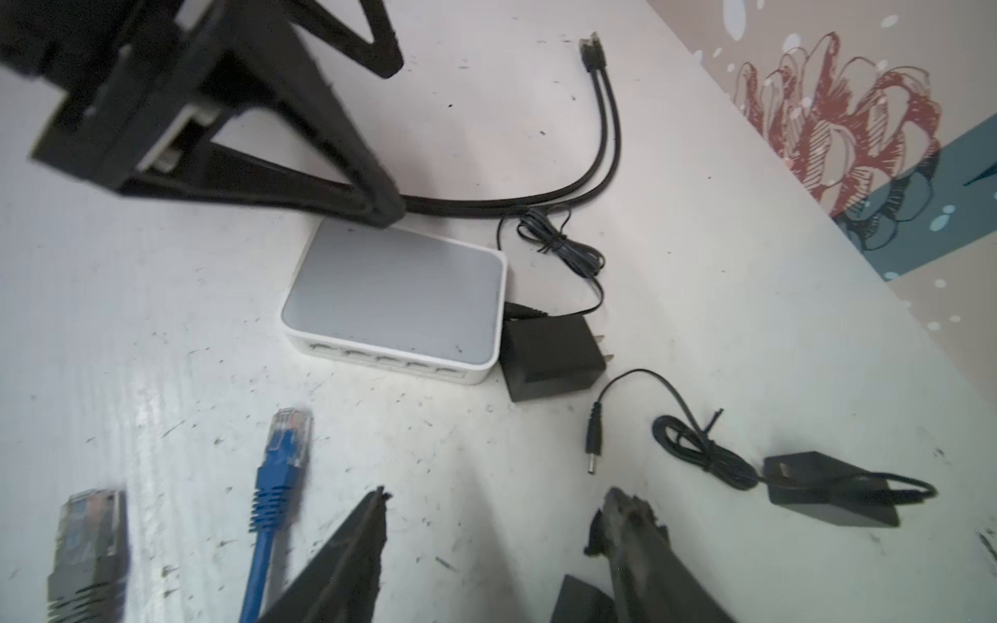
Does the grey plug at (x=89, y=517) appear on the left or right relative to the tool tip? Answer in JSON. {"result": "left"}
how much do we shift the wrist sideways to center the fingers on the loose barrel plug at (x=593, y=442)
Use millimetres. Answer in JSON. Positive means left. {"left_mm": -54}
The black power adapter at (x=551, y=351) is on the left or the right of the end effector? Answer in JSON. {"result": "right"}
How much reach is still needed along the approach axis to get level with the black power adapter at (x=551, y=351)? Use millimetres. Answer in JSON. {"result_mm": 91}
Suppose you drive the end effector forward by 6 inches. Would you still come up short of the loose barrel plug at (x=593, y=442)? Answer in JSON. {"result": false}
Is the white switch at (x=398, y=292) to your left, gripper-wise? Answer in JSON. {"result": true}
